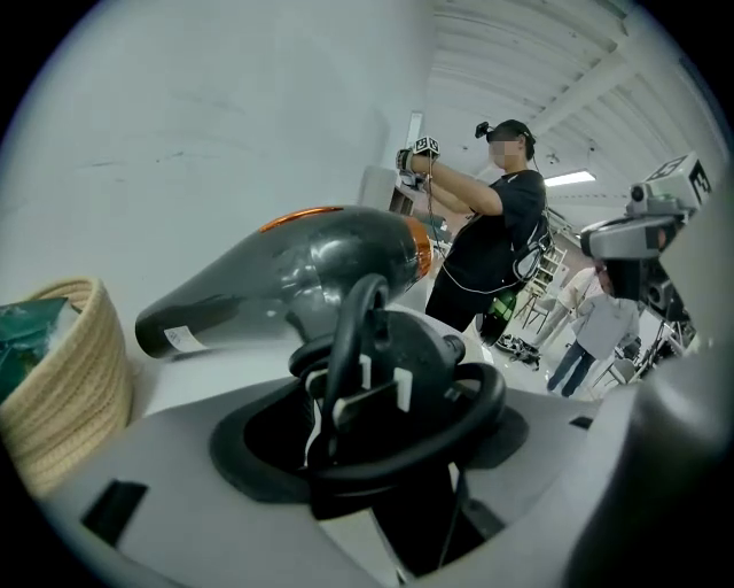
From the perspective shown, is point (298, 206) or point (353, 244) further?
point (298, 206)

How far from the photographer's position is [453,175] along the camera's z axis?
1.594 feet

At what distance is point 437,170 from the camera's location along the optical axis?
0.502 metres

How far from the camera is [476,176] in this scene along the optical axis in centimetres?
289.8

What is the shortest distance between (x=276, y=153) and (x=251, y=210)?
133mm

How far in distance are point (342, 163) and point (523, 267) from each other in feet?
2.656

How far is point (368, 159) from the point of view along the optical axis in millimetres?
641

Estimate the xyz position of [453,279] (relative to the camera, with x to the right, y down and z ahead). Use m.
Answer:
(0.383, -0.059, 0.725)

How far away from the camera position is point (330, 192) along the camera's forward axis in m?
0.510

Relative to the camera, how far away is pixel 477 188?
466 mm

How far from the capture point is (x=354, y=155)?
53.8 centimetres

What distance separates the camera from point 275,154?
27.4 centimetres

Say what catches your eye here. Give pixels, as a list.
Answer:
- coiled cord (345, 343)
- plug (384, 386)

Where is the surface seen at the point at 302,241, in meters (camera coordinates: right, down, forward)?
(-0.041, -0.032, 0.101)

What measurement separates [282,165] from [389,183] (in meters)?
0.419

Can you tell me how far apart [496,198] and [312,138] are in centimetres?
58.9

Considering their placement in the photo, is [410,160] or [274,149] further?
[410,160]

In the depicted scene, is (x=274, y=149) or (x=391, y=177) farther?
(x=391, y=177)
